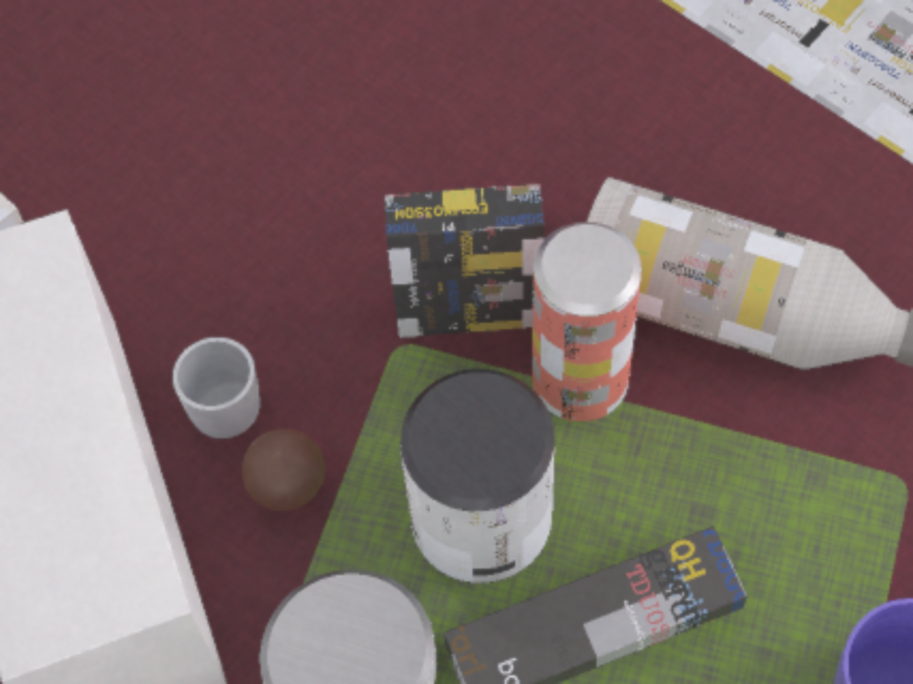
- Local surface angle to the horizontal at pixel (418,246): 90°
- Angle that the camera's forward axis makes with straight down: 27°
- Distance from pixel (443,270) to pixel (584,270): 10.0 cm
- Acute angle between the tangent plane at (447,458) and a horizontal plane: 0°
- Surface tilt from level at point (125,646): 89°
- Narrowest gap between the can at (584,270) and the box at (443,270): 1.4 cm
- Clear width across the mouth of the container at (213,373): 3.8 cm
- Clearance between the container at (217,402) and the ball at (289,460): 1.7 cm
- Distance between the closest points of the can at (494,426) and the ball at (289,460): 4.7 cm
